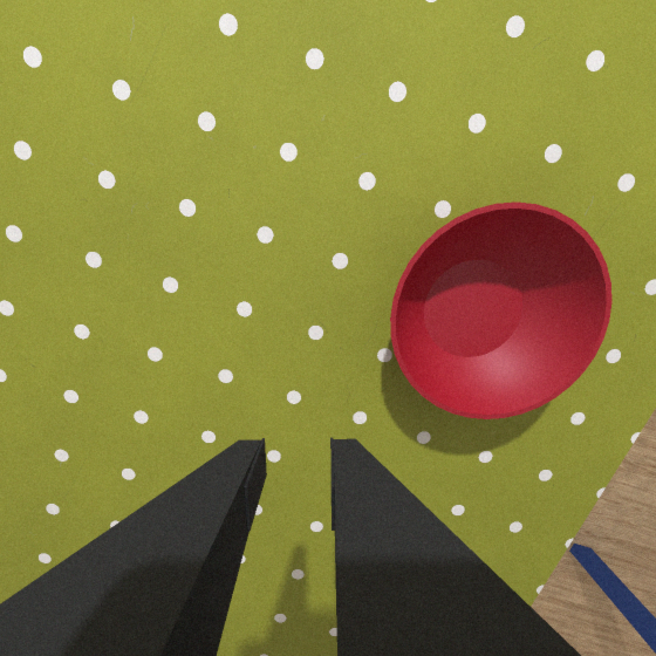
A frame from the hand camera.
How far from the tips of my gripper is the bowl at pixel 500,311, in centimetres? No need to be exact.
17 cm.
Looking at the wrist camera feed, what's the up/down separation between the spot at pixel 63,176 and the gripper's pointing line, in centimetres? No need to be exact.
11 cm up.
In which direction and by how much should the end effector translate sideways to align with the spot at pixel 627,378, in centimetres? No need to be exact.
22 cm right.
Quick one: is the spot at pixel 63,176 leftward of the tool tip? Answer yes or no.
Yes.
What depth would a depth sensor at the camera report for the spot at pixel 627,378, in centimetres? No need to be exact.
21 cm.
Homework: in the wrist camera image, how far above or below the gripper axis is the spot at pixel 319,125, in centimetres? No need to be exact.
14 cm up.
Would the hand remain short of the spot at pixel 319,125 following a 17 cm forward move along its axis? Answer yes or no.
No.
